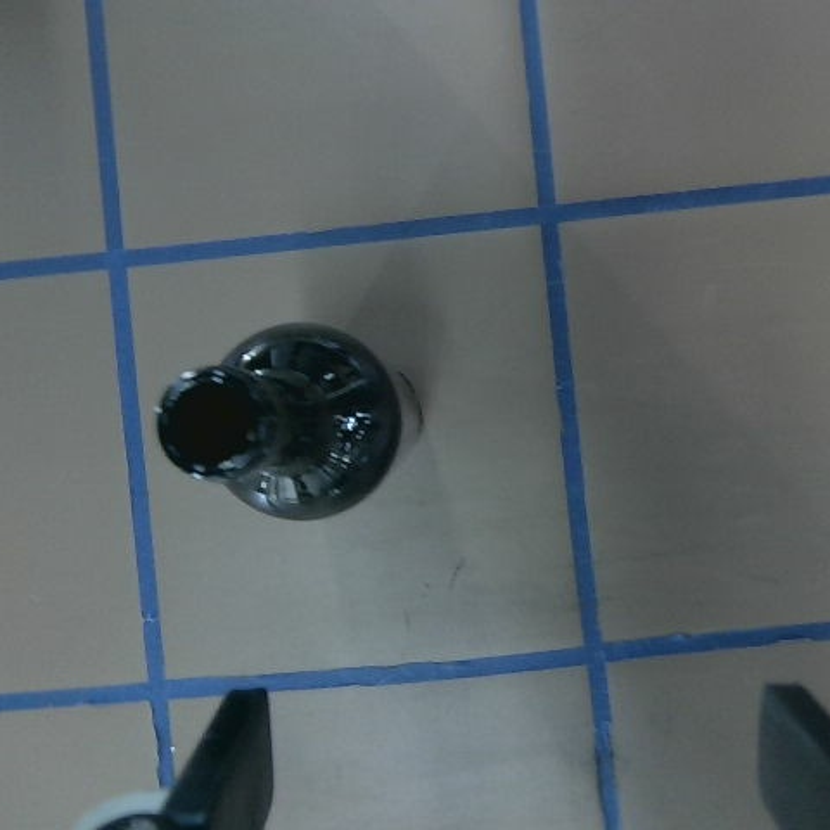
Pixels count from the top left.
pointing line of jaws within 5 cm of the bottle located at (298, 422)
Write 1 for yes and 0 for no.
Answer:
0
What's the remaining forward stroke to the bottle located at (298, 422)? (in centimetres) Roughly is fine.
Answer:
7 cm
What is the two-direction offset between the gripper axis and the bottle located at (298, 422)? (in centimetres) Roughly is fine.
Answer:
5 cm left; 5 cm up
